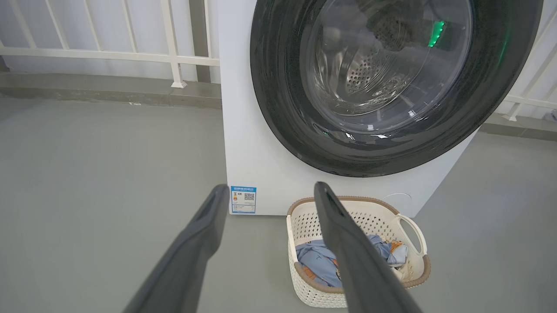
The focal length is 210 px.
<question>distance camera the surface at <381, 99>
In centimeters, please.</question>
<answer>46.4 cm</answer>
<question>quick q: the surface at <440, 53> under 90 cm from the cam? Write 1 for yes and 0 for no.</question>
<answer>1</answer>
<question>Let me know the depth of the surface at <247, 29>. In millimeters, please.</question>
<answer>337 mm</answer>
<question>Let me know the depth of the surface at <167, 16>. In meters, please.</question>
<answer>0.978 m</answer>
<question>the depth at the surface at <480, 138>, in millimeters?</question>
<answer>1208 mm</answer>
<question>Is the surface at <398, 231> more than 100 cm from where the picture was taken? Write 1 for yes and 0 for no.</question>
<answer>0</answer>
